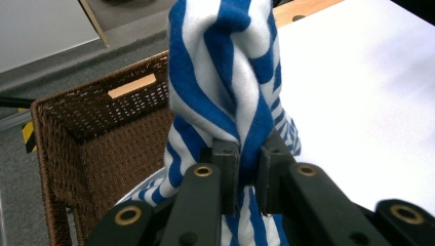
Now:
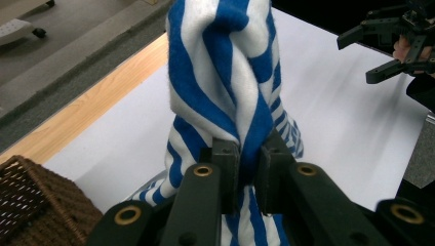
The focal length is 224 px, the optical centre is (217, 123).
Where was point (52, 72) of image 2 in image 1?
[152, 27]
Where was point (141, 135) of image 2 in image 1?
hidden
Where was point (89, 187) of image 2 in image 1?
hidden
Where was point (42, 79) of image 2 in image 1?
[143, 31]
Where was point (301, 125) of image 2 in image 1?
[403, 104]
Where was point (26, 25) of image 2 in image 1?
out of view
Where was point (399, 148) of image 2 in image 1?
out of view
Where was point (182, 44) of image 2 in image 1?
moved
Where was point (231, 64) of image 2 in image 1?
moved
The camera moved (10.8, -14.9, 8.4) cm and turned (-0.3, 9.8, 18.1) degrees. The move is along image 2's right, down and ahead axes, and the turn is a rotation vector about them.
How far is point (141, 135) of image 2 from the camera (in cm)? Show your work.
In image 1: hidden, so can't triangulate
Estimated depth ≈ 41.3 cm
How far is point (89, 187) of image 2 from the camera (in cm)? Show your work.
In image 1: hidden, so can't triangulate
Estimated depth ≈ 36.7 cm
